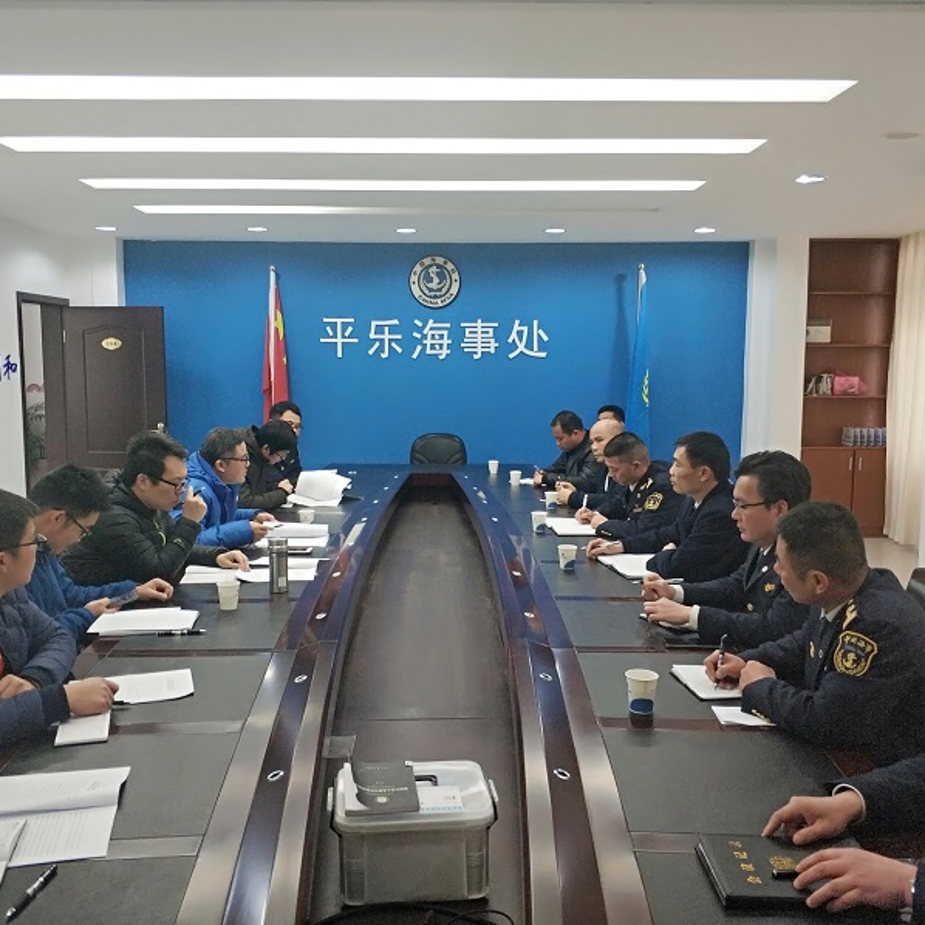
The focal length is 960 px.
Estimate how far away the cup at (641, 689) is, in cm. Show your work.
Edges: (642, 668), (642, 716)
Actual size ≈ 11.1 cm
Size in the image = 716 − 668 = 48 px
Distance from the camera = focal length × actual size ÷ size in the image = 960 × 11.1 ÷ 48 = 222.0 cm
